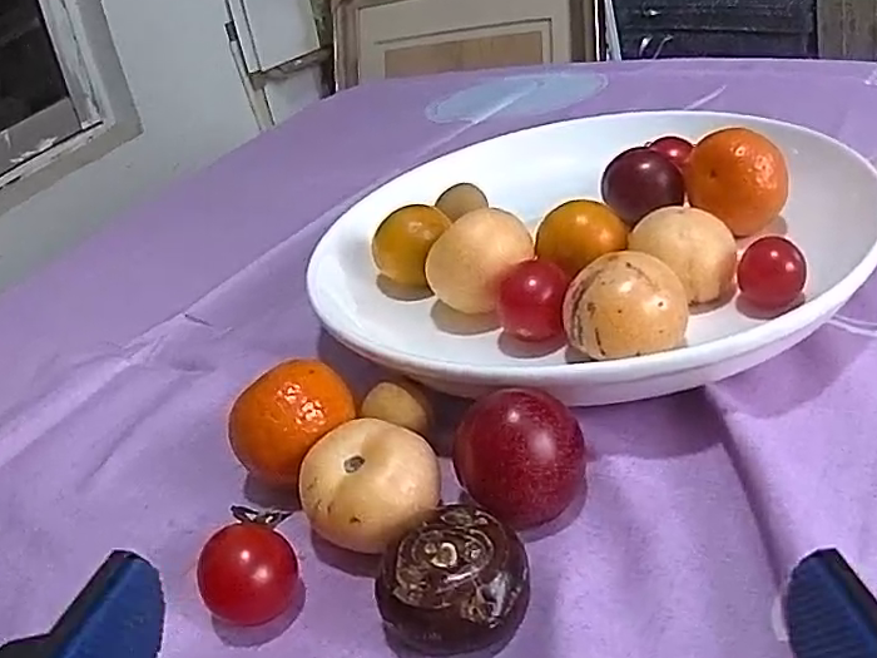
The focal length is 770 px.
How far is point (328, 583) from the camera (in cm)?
22.6
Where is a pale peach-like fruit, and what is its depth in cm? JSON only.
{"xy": [368, 483], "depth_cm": 22.0}
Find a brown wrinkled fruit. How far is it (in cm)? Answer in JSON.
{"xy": [450, 580], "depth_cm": 19.0}
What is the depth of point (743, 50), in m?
1.286
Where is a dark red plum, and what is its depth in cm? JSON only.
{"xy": [519, 458], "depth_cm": 21.3}
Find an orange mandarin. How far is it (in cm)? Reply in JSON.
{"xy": [287, 417], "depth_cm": 24.7}
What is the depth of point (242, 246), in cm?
49.0
